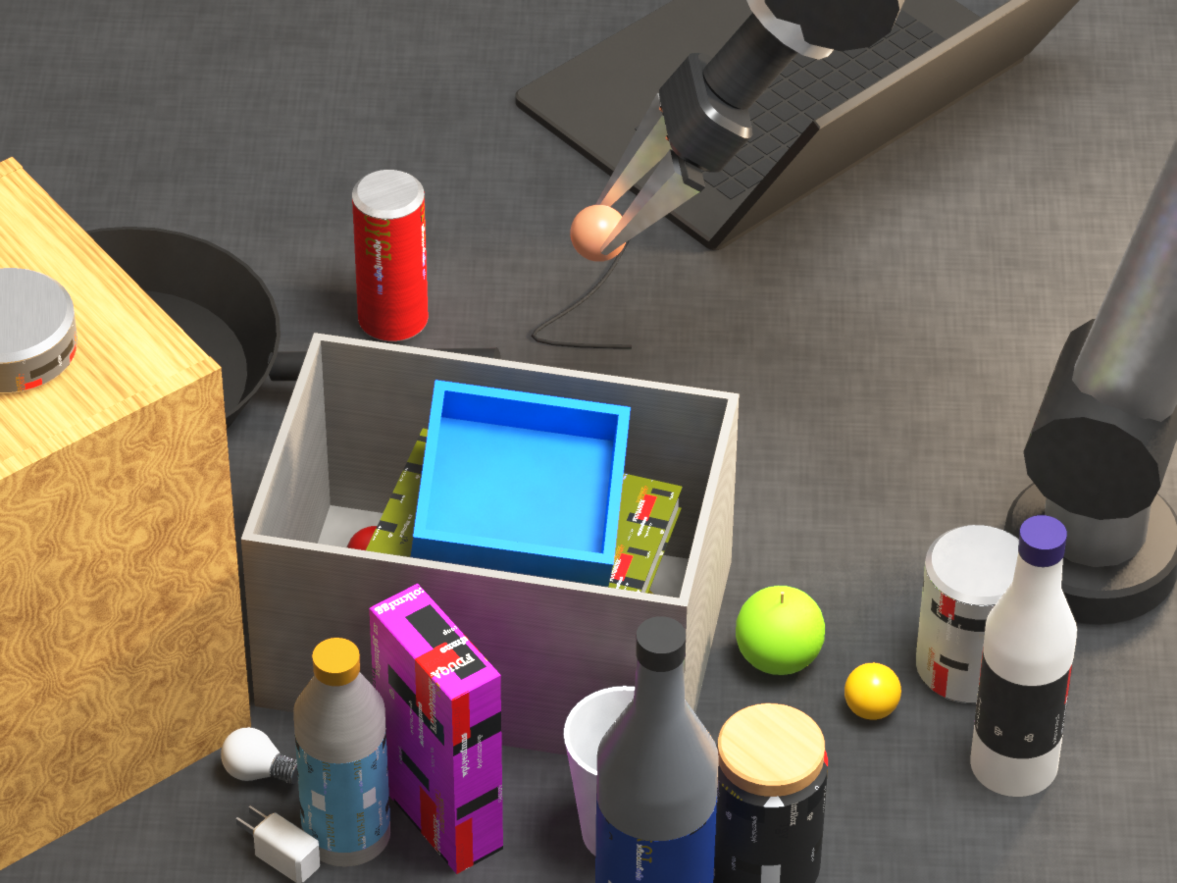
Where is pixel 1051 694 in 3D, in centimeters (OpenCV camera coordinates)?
(30.7, 16.7, 266.0)

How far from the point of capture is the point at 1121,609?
9.277 feet

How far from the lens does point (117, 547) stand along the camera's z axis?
255.8 centimetres

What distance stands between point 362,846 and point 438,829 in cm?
5.2

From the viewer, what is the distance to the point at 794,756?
8.484 feet

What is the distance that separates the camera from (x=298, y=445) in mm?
2772

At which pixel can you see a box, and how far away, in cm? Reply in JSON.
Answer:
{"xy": [439, 727], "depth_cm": 259.1}

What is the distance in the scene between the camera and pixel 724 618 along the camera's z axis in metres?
2.843

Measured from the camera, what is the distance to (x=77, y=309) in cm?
255.3

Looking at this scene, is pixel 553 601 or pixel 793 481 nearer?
pixel 553 601

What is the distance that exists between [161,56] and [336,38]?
14.3 cm

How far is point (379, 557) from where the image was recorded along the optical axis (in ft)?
8.696

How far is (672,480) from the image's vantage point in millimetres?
2824

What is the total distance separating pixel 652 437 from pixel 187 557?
36.6 centimetres

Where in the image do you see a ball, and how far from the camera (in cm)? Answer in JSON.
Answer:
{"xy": [872, 691], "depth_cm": 275.1}

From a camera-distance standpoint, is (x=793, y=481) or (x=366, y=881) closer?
(x=366, y=881)

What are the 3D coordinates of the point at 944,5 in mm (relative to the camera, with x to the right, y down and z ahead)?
(292, -358, 3298)

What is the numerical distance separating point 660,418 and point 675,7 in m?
0.615

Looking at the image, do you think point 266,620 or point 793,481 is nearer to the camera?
point 266,620
